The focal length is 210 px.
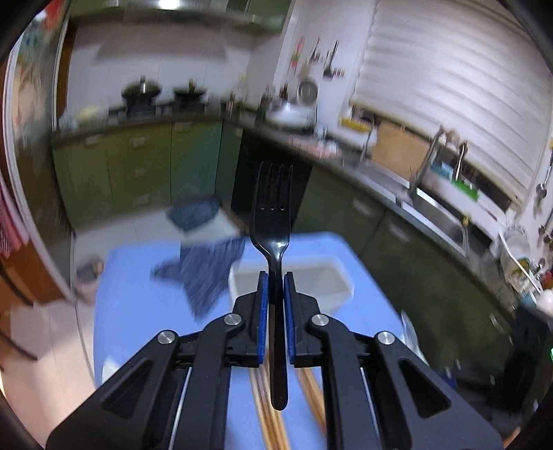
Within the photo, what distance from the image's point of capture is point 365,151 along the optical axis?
1169 mm

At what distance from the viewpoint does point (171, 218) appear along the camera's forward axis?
5.116 ft

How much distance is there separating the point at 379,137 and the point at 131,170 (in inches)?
64.74

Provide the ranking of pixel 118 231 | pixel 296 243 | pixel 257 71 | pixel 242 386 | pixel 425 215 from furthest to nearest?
pixel 257 71, pixel 118 231, pixel 425 215, pixel 296 243, pixel 242 386

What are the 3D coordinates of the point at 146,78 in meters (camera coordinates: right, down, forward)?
(-1.049, -1.210, 1.187)

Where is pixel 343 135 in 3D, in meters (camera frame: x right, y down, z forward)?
(0.479, -0.642, 1.345)

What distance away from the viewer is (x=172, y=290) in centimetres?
34.5

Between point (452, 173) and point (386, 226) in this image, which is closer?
point (386, 226)

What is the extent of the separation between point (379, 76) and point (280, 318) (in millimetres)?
1611

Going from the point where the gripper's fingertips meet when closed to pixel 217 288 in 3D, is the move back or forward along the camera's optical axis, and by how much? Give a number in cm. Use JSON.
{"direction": "forward", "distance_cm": 24.7}

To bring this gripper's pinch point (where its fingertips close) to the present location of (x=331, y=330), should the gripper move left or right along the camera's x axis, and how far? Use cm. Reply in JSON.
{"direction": "right", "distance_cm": 2.2}

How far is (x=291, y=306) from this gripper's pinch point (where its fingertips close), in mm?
41

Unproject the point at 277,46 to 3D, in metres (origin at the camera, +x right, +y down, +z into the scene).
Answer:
(0.026, -1.593, 1.379)

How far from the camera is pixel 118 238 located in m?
1.236

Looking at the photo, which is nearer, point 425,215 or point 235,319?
point 235,319

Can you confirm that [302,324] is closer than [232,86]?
Yes

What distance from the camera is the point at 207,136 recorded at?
1419 millimetres

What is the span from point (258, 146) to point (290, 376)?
1177 mm

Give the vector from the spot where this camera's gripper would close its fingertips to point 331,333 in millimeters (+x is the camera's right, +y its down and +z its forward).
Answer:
(21, 5, -61)

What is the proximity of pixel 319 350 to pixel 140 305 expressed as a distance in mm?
356

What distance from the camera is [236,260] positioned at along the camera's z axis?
0.443 metres

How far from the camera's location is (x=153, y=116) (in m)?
1.093

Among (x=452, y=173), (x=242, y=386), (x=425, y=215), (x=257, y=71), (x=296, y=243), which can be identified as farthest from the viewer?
(x=257, y=71)

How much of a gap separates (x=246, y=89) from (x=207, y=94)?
1.300 feet

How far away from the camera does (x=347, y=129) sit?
1307 mm

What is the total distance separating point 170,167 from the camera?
1.373 metres

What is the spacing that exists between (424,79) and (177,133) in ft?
5.522
